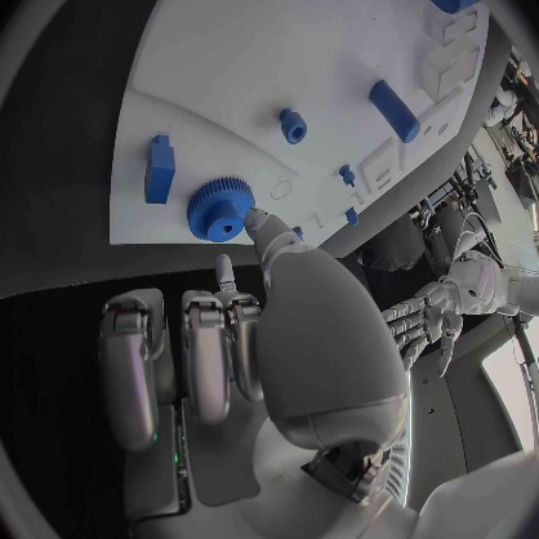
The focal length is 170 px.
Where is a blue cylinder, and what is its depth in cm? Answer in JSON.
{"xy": [393, 110], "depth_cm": 7.2}
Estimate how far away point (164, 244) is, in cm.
14.5
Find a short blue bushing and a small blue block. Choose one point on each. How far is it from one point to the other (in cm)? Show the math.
Short blue bushing: pixel (293, 127), depth ~ 7.4 cm
Small blue block: pixel (160, 169), depth ~ 6.5 cm
Difference in the image plane ~ 6.5 cm
Depth difference = 7.4 - 6.5 = 0.9 cm
Total distance = sqrt(difference in the image plane**2 + depth difference**2) = sqrt(6.5**2 + 0.9**2) = 6.6 cm
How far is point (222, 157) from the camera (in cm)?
10.2
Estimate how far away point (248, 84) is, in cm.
5.8
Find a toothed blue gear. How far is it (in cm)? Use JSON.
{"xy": [218, 209], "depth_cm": 12.2}
